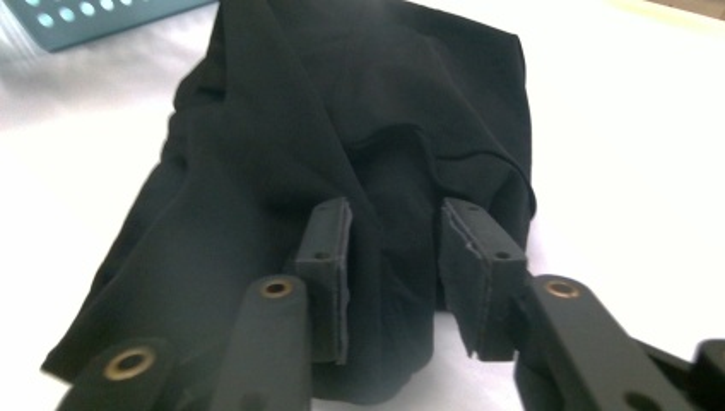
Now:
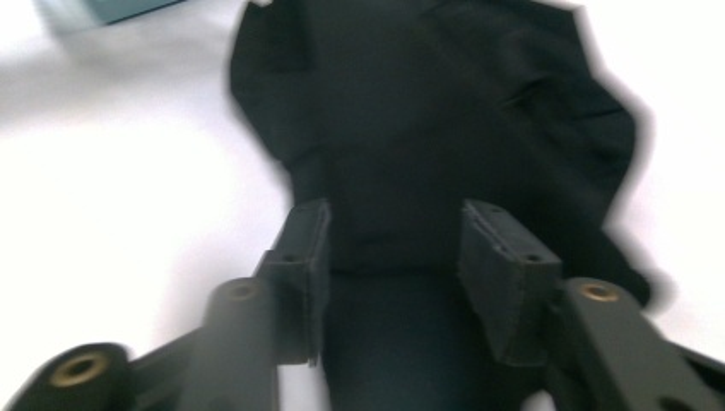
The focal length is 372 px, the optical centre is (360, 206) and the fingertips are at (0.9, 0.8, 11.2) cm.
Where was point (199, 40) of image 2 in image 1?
[151, 61]
